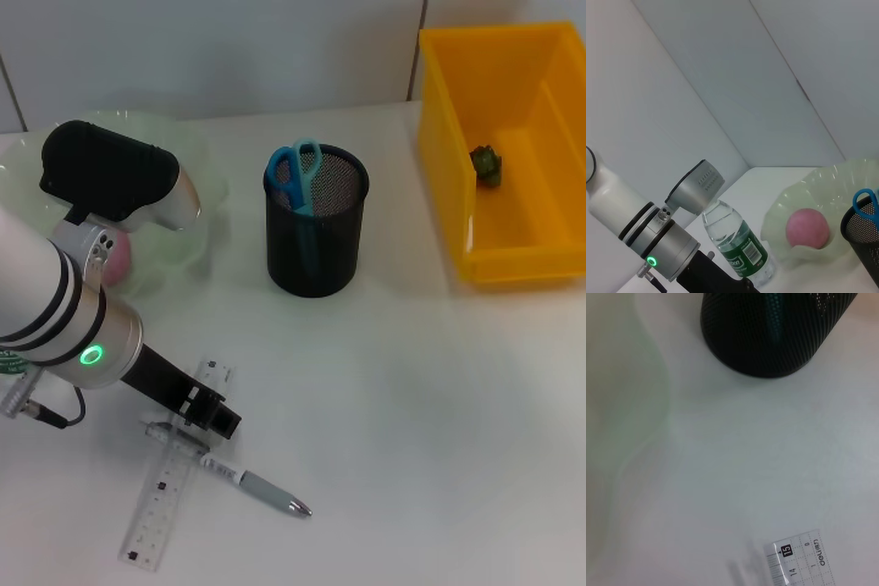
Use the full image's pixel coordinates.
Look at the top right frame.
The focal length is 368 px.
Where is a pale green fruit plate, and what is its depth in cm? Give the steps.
Pixel: (796, 195)
Opposite edges: (785, 262), (860, 158)
Apparent size = sqrt((860 - 785)**2 + (262 - 158)**2) = 128 px
Actual size ~ 21.0 cm
Depth = focal length * actual size / apparent size = 368 * 21.0 / 128 = 60.4 cm
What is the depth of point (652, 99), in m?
0.967
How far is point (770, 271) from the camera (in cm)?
57.7
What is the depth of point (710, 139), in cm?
103.4
